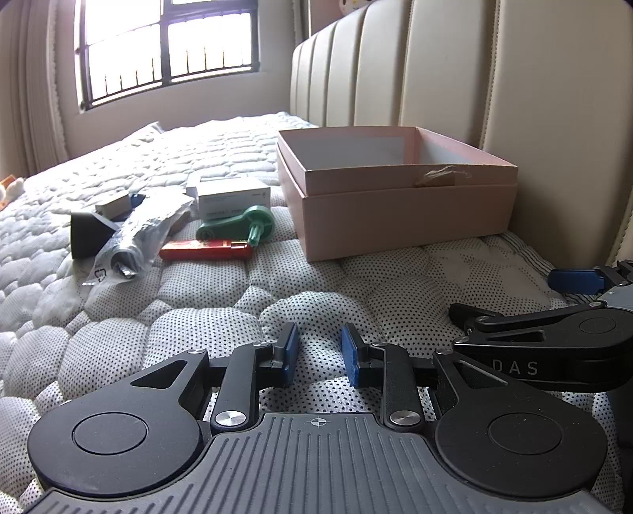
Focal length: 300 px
Prompt: Depth ordering question: the point at (222, 80) in front of the point at (248, 231) relative to the camera? Write 1 for yes and 0 for no.
Response: 0

Prompt: The red lighter near (205, 249) and the pink box near (408, 209): distance (metres)? Round it. Reply in plain English.
Response: Around 0.16 m, point to point.

Prompt: How far apart are the point at (165, 44) and the point at (222, 80) in real space, point to point (metres)? Round it. Reply in plain English.
Response: Best guess: 0.55 m.

Prompt: Tell me the distance from the viewpoint to the pink box near (408, 209). [metres] Round it. Reply in plain English.
Response: Depth: 0.21 m.

Prompt: Tell me if the red lighter near (205, 249) is nearer to the camera than 0.15 m. Write 1 for yes and 0 for no.
Response: 0

